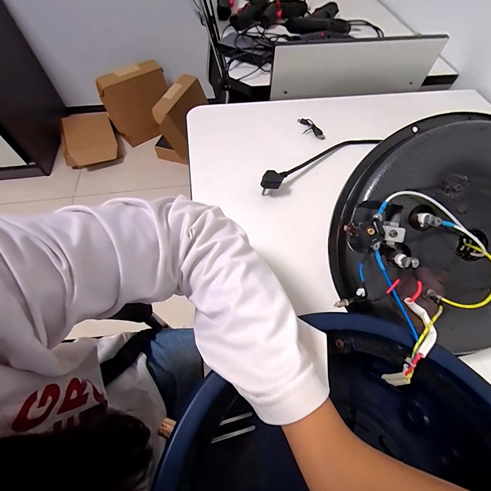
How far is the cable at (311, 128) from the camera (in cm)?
51.8
